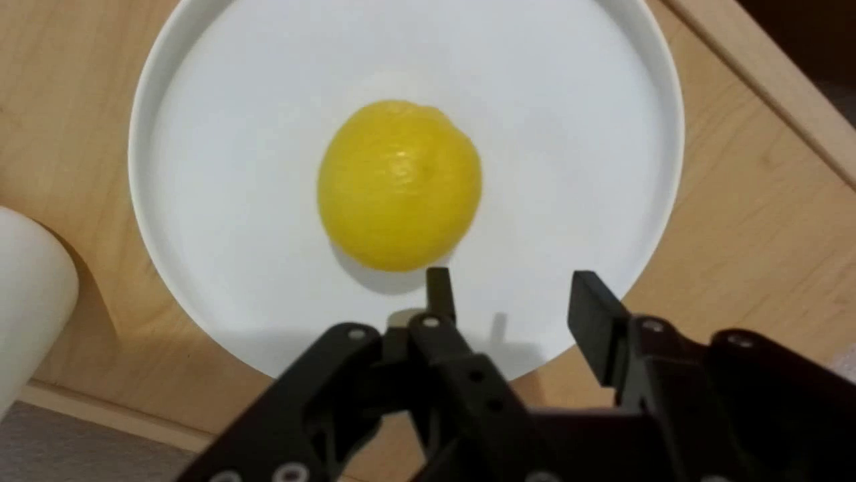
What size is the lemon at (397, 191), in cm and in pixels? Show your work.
Real size ≈ 6.7 cm
Opposite edges: (381, 269), (417, 104)
Size in pixels = sqrt((417 - 381)^2 + (269 - 104)^2) = 169 px
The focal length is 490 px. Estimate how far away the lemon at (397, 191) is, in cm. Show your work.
Distance = focal length * real size / size in pixels = 490 * 6.7 / 169 = 19.4 cm
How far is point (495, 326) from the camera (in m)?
0.288
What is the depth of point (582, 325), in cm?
16.3
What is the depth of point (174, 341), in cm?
28.4
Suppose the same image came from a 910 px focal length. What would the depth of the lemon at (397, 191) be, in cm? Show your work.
Distance = focal length * real size / size in pixels = 910 * 6.7 / 169 = 36.1 cm
